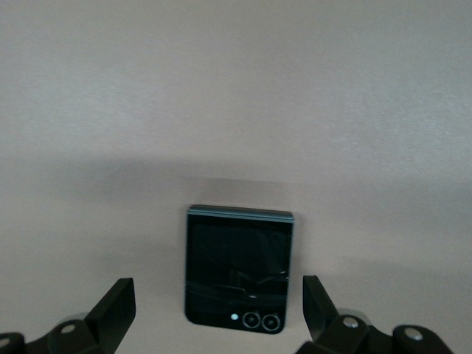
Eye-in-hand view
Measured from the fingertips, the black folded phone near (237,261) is 31mm away.
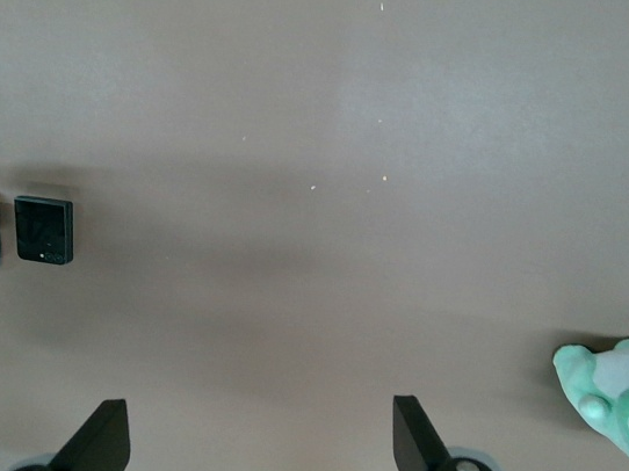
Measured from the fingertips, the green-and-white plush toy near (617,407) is 395mm away.
